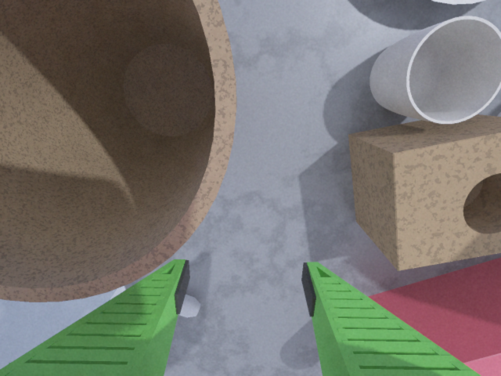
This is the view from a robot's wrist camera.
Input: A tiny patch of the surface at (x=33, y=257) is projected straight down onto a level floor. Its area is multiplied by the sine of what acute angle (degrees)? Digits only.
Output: 1
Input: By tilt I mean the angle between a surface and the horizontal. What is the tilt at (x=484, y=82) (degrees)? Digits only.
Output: 89
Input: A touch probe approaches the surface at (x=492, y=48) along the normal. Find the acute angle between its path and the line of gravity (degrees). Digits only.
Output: 90
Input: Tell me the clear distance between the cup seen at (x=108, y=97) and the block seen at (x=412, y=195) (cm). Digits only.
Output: 7.6
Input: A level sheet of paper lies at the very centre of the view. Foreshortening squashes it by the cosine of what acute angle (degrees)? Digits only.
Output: 18
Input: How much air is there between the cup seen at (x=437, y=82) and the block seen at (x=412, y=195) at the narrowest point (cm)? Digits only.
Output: 0.5
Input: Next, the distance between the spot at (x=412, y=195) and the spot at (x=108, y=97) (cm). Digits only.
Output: 16.3
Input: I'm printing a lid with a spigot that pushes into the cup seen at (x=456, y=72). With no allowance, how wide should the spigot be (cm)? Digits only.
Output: 4.4
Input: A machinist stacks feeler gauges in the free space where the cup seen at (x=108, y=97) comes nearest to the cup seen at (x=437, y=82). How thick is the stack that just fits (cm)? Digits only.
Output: 8.2
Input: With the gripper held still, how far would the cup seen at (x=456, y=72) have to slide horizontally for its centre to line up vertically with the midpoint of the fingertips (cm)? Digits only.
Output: 12.3
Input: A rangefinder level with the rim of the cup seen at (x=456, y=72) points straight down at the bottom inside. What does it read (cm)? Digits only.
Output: 4.3
